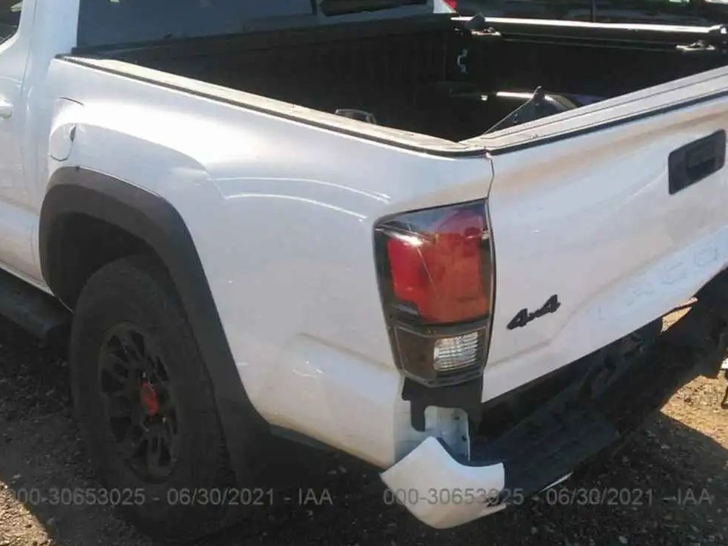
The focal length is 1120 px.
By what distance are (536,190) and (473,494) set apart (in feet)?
2.31

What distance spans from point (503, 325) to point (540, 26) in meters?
2.31

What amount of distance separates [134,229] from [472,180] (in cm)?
116

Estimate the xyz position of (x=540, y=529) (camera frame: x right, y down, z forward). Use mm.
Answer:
(569, 824, 3647)

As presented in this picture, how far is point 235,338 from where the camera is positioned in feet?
9.51

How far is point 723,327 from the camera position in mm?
3158

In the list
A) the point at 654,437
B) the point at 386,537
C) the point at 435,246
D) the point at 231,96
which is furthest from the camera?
the point at 654,437

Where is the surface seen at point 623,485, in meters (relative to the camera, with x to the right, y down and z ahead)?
(0.90, 0.74, 3.92)

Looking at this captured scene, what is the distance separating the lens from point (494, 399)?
8.64 ft

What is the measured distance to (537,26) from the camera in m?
4.50

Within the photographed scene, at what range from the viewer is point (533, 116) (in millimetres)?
3433

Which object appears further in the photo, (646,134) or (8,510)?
(8,510)

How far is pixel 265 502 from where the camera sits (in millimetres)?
3272

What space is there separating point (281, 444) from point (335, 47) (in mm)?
1860

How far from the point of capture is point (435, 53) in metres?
4.73

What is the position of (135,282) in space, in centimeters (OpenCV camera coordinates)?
(-67, 3, 327)

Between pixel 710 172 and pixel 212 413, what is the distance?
152 centimetres

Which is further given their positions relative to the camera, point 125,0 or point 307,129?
point 125,0

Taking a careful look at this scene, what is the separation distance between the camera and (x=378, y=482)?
11.4ft

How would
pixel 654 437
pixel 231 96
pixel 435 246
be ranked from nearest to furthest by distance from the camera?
pixel 435 246
pixel 231 96
pixel 654 437

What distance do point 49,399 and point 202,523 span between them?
1526 millimetres

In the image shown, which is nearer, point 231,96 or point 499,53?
point 231,96

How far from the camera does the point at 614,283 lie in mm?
2849
